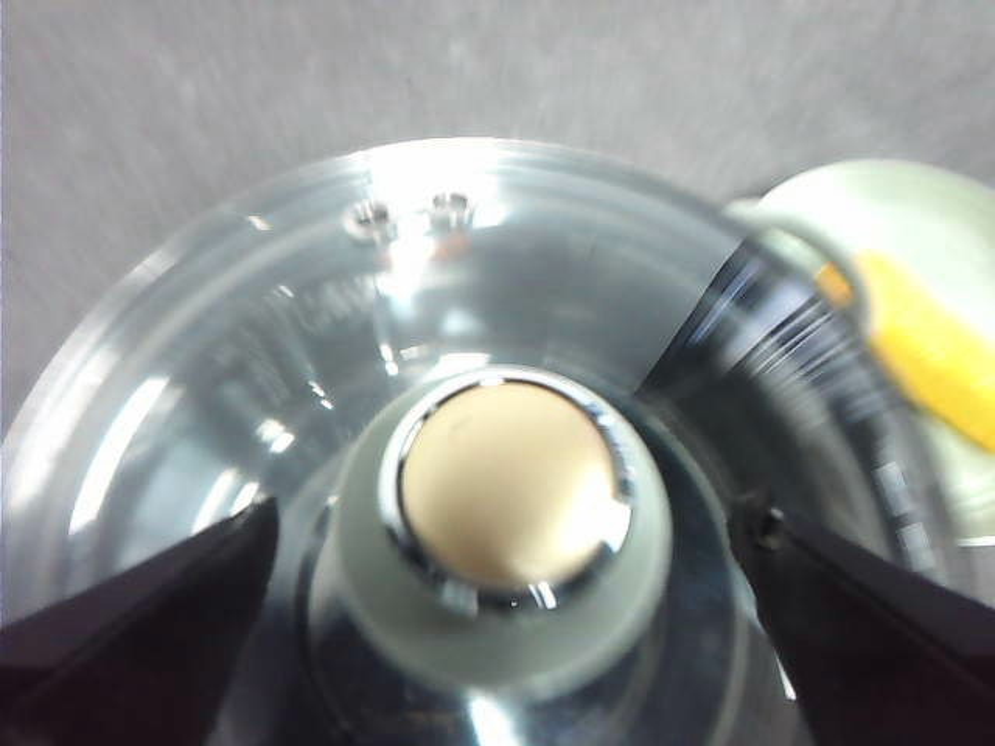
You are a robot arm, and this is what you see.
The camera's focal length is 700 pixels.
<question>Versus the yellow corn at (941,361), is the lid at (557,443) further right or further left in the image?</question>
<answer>left</answer>
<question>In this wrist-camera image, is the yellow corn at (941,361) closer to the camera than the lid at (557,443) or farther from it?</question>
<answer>farther</answer>
